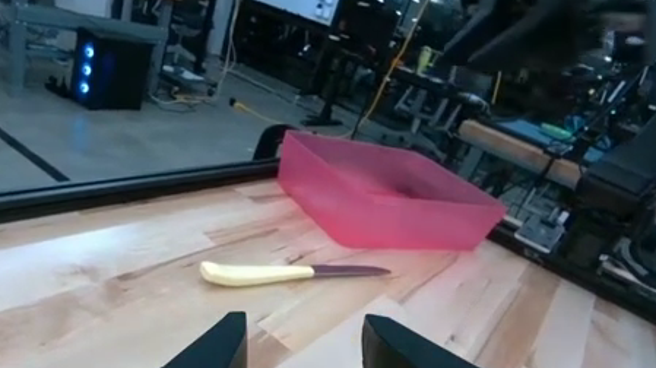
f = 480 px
(1) How far do I shift left or right to line up with the knife?
Solution: Left 4.2 centimeters
(2) Along the approach vector, what's the offset from the TCP to the knife?
Solution: Approximately 24.8 centimeters
